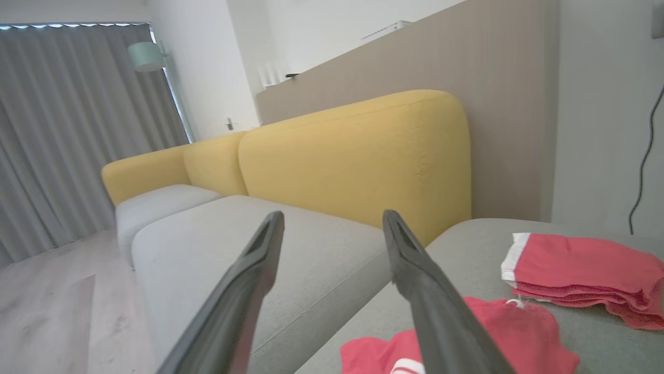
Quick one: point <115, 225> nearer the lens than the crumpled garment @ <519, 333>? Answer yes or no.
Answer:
no
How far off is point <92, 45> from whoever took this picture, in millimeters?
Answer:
2410 millimeters
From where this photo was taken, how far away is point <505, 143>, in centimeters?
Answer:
72.4 centimeters
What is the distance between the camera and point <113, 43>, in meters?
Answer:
2.523 meters
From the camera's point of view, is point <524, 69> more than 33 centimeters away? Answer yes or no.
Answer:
yes
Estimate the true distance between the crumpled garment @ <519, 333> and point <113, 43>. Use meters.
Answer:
3.793 meters
